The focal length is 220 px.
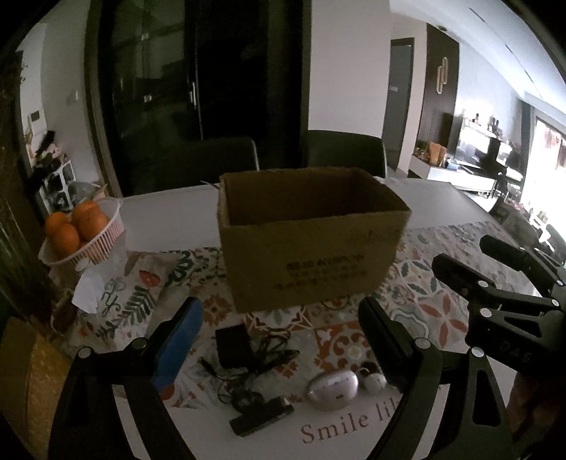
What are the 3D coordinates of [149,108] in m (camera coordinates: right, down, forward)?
(-0.905, -0.912, 1.094)

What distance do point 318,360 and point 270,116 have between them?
1.553 metres

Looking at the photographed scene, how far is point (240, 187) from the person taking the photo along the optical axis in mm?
321

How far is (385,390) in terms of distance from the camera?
0.202 metres

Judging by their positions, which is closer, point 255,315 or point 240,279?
point 240,279

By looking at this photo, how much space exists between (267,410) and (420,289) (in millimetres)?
316

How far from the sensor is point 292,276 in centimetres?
25.6

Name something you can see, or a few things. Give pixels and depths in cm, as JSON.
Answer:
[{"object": "small white ball", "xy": [375, 381], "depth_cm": 19.5}, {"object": "silver oval mouse", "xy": [333, 389], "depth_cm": 19.0}, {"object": "open cardboard box", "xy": [311, 244], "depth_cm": 22.9}]

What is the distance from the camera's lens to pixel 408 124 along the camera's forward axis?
2251mm

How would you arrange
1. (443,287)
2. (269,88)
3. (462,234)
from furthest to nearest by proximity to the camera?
(269,88)
(462,234)
(443,287)

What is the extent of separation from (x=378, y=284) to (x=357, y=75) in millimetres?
1452

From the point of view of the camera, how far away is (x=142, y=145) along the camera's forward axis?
4.116ft

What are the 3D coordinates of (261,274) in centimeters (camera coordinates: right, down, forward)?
(-2.1, 3.8, 24.4)

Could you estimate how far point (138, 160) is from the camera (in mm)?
1314

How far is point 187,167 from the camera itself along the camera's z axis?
63.9 cm

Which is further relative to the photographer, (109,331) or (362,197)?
(362,197)

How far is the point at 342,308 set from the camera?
305mm

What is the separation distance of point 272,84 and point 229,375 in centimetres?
160.8
